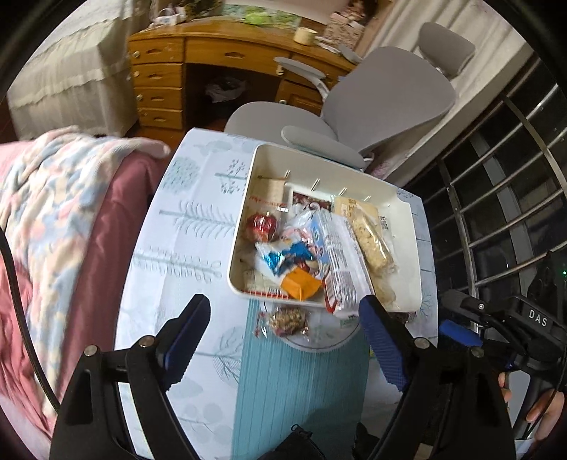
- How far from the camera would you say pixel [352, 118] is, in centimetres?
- Looks like 64.4 centimetres.
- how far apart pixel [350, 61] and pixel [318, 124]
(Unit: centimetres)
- Estimated: 40.8 centimetres.
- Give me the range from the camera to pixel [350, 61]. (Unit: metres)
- 0.751 metres, roughly.
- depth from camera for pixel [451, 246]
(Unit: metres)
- It's about 0.543 metres away.
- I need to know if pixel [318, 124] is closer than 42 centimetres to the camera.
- nope
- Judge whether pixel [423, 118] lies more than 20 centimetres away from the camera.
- yep
